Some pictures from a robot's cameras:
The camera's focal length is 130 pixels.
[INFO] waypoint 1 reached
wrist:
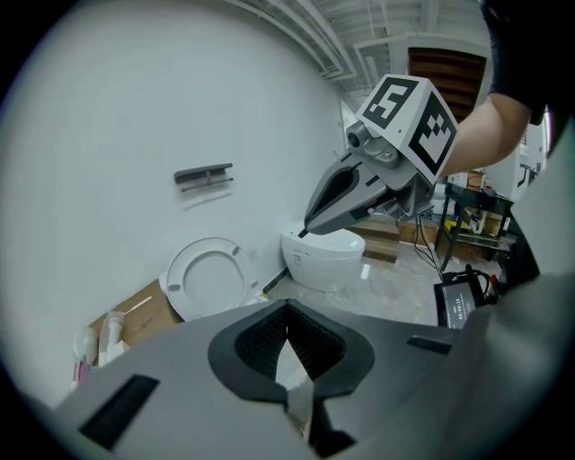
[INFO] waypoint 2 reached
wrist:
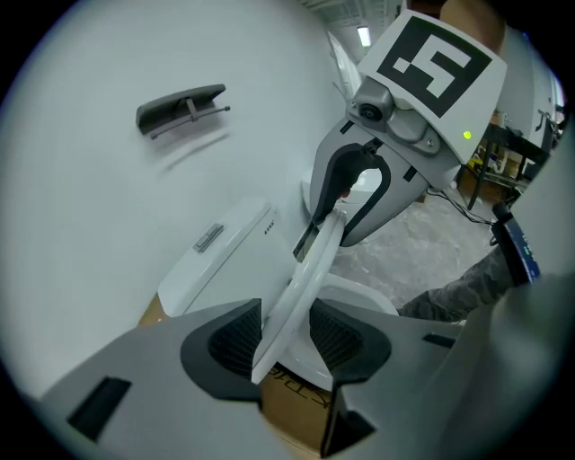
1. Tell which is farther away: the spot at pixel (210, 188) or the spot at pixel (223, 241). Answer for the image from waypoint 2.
the spot at pixel (210, 188)
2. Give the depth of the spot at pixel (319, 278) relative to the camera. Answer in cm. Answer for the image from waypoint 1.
106.1 centimeters
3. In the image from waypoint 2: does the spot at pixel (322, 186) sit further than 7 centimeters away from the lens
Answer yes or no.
yes
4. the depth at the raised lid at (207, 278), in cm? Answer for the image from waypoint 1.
49.5 centimeters
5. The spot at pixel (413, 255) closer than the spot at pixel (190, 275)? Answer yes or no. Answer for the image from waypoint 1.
no
